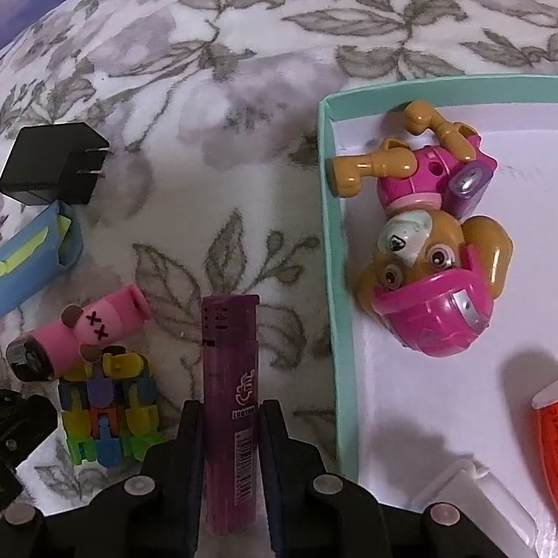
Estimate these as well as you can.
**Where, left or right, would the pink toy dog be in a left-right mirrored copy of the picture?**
left

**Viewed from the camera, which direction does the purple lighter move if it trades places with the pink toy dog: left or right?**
right

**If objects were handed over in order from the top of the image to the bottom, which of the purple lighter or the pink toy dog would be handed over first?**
the pink toy dog

